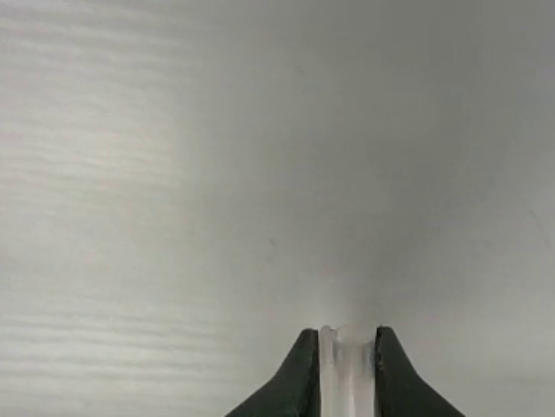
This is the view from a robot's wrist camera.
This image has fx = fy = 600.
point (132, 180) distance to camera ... 14.8 cm.
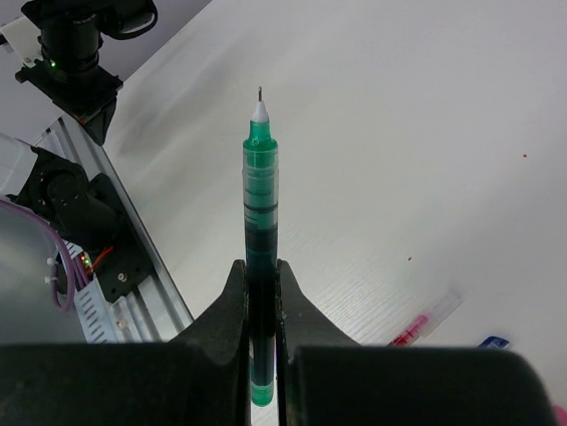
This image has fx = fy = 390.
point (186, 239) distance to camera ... 46.2 cm.
